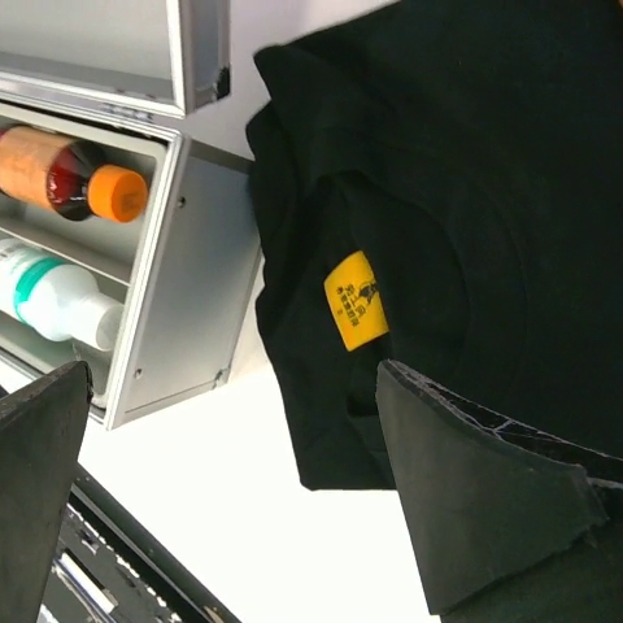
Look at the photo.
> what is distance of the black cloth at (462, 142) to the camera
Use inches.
9.9 inches
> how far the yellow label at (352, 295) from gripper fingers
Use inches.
5.5 inches
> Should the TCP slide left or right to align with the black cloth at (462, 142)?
right
